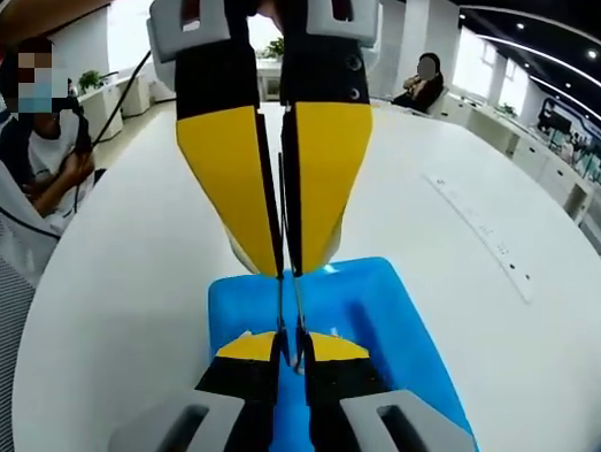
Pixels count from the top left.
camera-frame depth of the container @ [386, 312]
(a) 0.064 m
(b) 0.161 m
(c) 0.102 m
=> (b)
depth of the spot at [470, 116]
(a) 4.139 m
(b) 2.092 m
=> (b)
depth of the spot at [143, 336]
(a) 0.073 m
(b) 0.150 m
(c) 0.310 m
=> (b)
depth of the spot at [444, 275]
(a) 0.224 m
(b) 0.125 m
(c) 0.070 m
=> (a)
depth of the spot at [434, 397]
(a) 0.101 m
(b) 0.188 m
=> (a)
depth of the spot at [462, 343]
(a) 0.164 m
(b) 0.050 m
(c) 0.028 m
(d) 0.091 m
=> (a)
